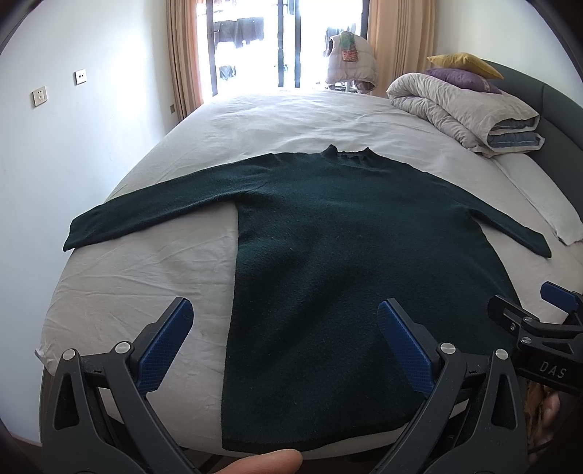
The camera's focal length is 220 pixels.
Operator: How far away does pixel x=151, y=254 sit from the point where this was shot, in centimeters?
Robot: 33.9 cm.
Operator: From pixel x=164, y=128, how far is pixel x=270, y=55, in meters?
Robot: 1.523 m.
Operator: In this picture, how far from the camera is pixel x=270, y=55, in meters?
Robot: 2.022 m.
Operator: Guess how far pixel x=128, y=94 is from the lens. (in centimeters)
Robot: 103.9 cm.
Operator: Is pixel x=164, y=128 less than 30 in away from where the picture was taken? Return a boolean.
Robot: False
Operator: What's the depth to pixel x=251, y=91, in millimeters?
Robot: 1379 mm.
